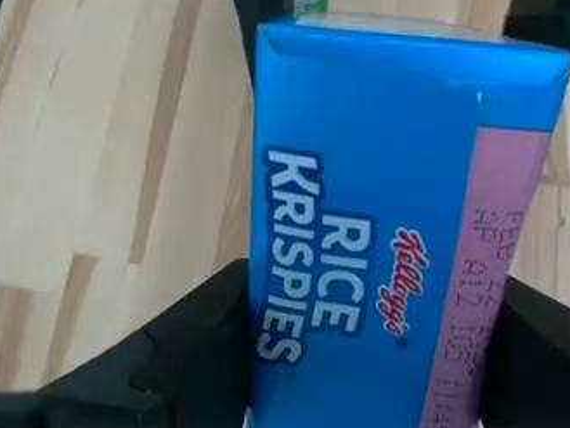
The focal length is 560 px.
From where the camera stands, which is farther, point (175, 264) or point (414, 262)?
point (175, 264)

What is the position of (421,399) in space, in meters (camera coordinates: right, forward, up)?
(0.022, 0.089, -0.029)

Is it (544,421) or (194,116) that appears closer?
(544,421)

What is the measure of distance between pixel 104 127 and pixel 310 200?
0.327 meters

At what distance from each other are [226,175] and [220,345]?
29.4cm

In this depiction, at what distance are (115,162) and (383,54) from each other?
32.4cm

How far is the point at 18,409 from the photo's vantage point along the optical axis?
0.036m

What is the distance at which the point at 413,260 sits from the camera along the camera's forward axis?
0.082 meters

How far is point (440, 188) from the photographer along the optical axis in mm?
77

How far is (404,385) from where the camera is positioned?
0.089m

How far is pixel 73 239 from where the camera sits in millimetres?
361

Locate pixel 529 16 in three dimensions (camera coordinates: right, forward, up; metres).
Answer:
(0.070, 0.155, 0.056)

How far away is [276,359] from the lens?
0.090m

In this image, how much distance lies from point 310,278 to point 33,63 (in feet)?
1.220

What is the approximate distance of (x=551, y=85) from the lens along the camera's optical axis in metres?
0.072

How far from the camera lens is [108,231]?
0.362 metres

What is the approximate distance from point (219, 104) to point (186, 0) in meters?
0.085

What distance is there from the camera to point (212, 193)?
1.197 feet

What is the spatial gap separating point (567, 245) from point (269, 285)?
31.7 centimetres

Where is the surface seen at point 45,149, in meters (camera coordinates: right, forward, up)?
(-0.158, 0.376, 0.043)

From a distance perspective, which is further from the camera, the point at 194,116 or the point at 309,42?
the point at 194,116
